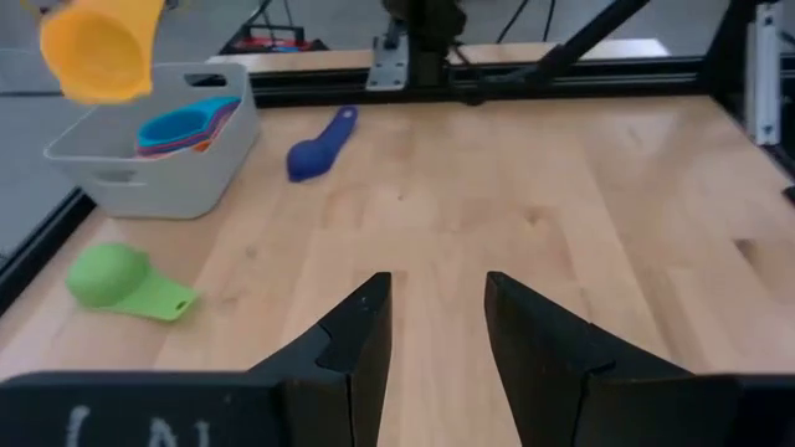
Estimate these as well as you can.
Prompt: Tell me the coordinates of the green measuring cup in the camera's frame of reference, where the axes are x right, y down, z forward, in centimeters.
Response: (-24.1, 4.5, 33.6)

